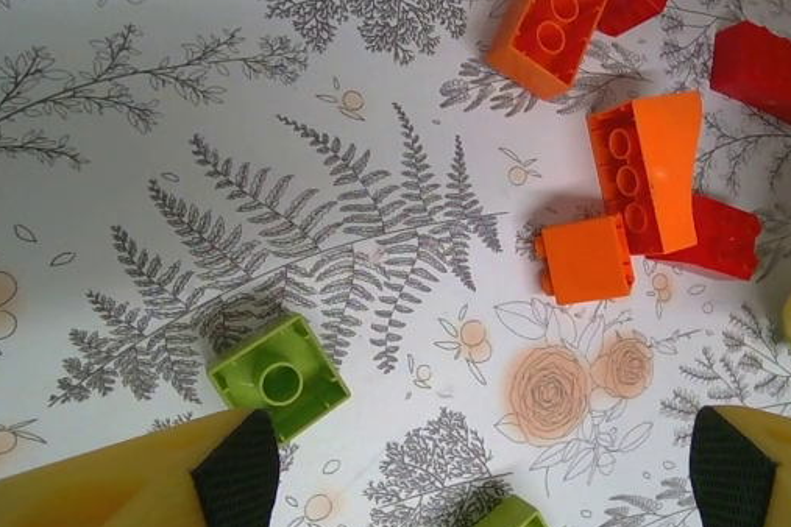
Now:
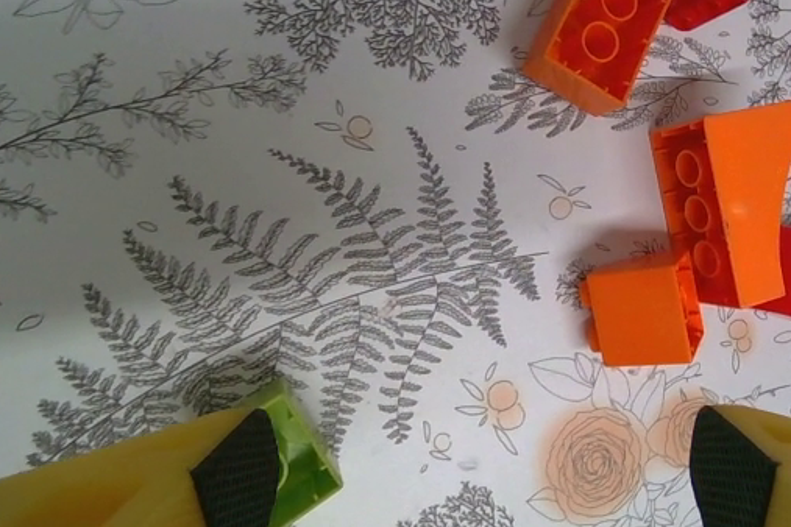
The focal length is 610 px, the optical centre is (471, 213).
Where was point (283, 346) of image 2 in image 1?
[288, 286]
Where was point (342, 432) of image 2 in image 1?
[339, 362]
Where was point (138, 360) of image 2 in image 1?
[160, 295]
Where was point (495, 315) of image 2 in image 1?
[466, 264]
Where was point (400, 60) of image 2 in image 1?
[386, 46]
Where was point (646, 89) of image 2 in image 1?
[583, 82]
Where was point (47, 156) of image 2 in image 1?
[82, 111]
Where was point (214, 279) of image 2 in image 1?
[228, 225]
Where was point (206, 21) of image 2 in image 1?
[223, 3]
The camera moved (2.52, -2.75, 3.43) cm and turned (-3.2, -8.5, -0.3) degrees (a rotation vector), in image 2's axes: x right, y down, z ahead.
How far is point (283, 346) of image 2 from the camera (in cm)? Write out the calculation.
Match in image 1: (288, 286)
Lens distortion: small
With the camera's turn undone = (288, 286) rotated by (3.2, 8.5, 0.3) degrees = (384, 249)
Shift in x = 384 − 283 = 101 px
Pixels from centre = 384 − 471 = -87 px
Depth = (focal length × move right − pixels from centre × move ahead) / shift = (610 × 2.52 − (-87) × 3.43) / 101 = (1537.2 − (-298.41)) / 101 = 1835.61 / 101 = 18.2 cm
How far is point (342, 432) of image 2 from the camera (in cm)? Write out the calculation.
Match in image 1: (339, 362)
Lens distortion: small
With the camera's turn undone = (339, 362) rotated by (3.2, 8.5, 0.3) degrees = (432, 323)
Shift in y = 323 − 432 = -109 px
Pixels from centre = 323 − 213 = 110 px
Depth = (focal length × move down − pixels from centre × move ahead) / shift = (610 × (-2.75) − 110 × 3.43) / (-109) = (-1677.5 − 377.3) / (-109) = -2054.8 / (-109) = 18.9 cm
